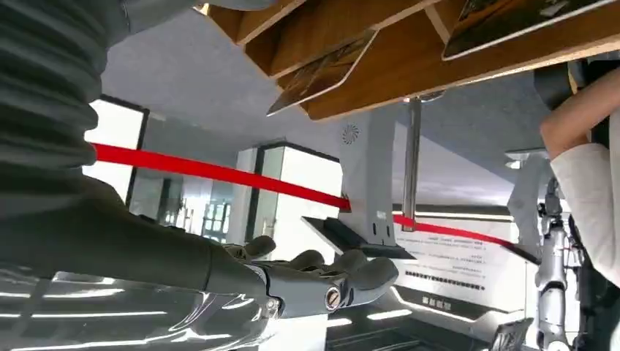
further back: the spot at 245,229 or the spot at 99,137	the spot at 245,229
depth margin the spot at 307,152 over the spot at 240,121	0.69m
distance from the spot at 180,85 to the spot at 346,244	1.85m
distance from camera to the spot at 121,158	0.82m
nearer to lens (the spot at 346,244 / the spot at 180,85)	the spot at 346,244
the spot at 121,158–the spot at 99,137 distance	2.28m
